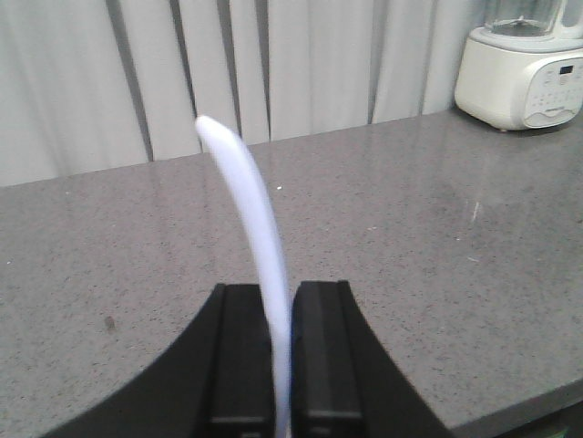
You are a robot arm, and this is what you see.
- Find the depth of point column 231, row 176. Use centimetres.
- Looks like 10 centimetres.
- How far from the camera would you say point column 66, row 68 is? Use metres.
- Somewhere near 0.78 metres.
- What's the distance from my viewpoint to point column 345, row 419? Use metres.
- Roughly 0.07 metres.
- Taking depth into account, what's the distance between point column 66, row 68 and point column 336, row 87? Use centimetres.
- About 51 centimetres, straight-line.
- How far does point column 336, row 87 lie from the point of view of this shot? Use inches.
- Roughly 37 inches.
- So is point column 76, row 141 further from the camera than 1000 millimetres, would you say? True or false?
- False
